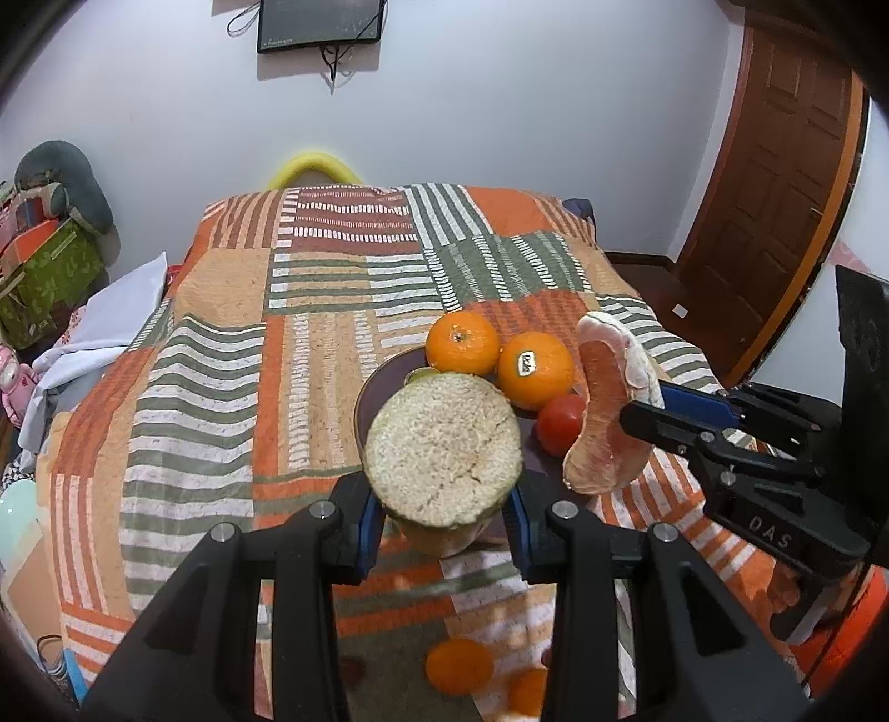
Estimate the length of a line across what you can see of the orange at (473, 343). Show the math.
Actual span ≈ 6.0 cm
Opposite edges: (427, 338), (499, 346)
Span in the image = sqrt((499 - 427)^2 + (346 - 338)^2) = 72 px
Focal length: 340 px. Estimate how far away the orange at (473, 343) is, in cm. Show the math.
Depth = focal length * actual span / span in the image = 340 * 6.0 / 72 = 28.3 cm
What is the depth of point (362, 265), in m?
0.41
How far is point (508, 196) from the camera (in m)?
0.54
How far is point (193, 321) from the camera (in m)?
0.27
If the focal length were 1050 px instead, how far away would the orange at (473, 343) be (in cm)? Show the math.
Depth = focal length * actual span / span in the image = 1050 * 6.0 / 72 = 87.5 cm
